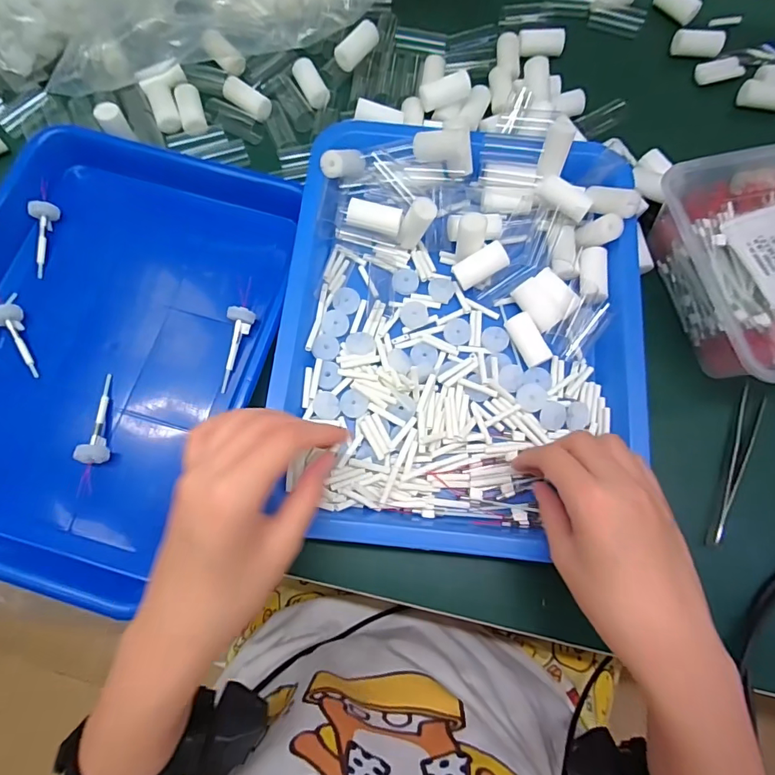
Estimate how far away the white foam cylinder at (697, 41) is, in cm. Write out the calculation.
Edge pixels: (670, 43), (724, 45)
Actual span ≈ 5.1 cm
Span in pixels = √((724 - 670)² + (45 - 43)²) = 54 px
Focal length ≈ 460 px
Distance = focal length · actual span / span in pixels = 460 · 5.1 / 54 = 43.4 cm
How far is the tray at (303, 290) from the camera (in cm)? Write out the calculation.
Edge pixels: (473, 134), (473, 555)
Actual span ≈ 31.2 cm
Span in pixels = 555 - 134 = 421 px
Distance = focal length · actual span / span in pixels = 460 · 31.2 / 421 = 34.1 cm
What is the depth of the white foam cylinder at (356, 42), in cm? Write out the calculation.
Edge pixels: (376, 26), (337, 65)
Actual span ≈ 4.9 cm
Span in pixels = √((376 - 337)² + (65 - 26)²) = 55 px
Distance = focal length · actual span / span in pixels = 460 · 4.9 / 55 = 41.0 cm
